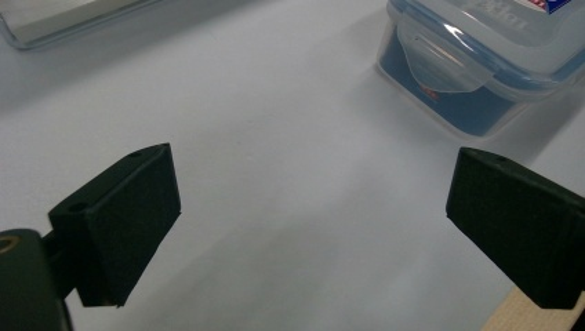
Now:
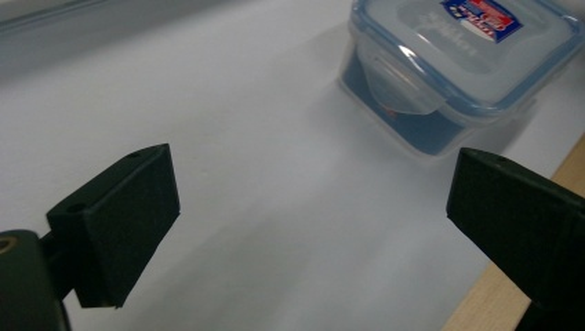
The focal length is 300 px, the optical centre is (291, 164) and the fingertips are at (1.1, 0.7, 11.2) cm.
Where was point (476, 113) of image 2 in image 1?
[529, 86]
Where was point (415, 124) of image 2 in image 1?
[460, 104]
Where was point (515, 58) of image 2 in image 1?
[572, 28]
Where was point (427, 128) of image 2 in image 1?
[472, 107]
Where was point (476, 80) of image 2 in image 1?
[528, 52]
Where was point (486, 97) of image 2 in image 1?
[540, 68]
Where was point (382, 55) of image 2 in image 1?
[424, 34]
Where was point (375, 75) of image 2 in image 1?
[416, 55]
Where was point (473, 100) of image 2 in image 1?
[524, 72]
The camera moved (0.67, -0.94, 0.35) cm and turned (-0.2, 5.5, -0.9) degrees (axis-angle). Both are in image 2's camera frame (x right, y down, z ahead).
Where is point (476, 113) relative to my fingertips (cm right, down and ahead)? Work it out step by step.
Same point in image 1: (529, 86)
Lens distortion: small
With the camera's turn undone = (529, 86) rotated by (0.2, -5.5, 0.9) degrees = (487, 93)
Disparity in y = 93 - 113 = -20 px
Pixels from centre = 93 - 164 = -71 px
Depth = (focal length * move down - pixels from centre * move ahead) / disparity = (300 * (-0.94) - (-71) * 0.35) / (-20) = (-282 - (-24.85)) / (-20) = -257.15 / (-20) = 12.9 cm
Right of the camera = (x - centre x) * depth / focal length = (476 - 291) * 12.9 / 300 = 8.0 cm
Down from the camera = (y - centre y) * depth / focal length = (113 - 164) * 12.9 / 300 = -2.2 cm
From the fingertips = (right, down, depth) - fingertips = (8.0, -2.2, 12.9) - (1.1, 0.7, 11.2) = (6.9, -2.9, 1.7) cm
Between the fingers? no
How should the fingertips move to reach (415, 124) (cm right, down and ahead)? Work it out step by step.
Same point in image 1: (460, 104)
Lens distortion: small
With the camera's turn undone = (460, 104) rotated by (0.2, -5.5, 0.9) degrees = (425, 108)
Disparity in y = 108 - 124 = -16 px
Pixels from centre = 108 - 164 = -56 px
Depth = (focal length * move down - pixels from centre * move ahead) / disparity = (300 * (-0.94) - (-56) * 0.35) / (-16) = (-282 - (-19.6)) / (-16) = -262.4 / (-16) = 16.4 cm
Right of the camera = (x - centre x) * depth / focal length = (415 - 291) * 16.4 / 300 = 6.8 cm
Down from the camera = (y - centre y) * depth / focal length = (124 - 164) * 16.4 / 300 = -2.2 cm
From the fingertips = (right, down, depth) - fingertips = (6.8, -2.2, 16.4) - (1.1, 0.7, 11.2) = (5.7, -2.9, 5.2) cm
Between the fingers? no
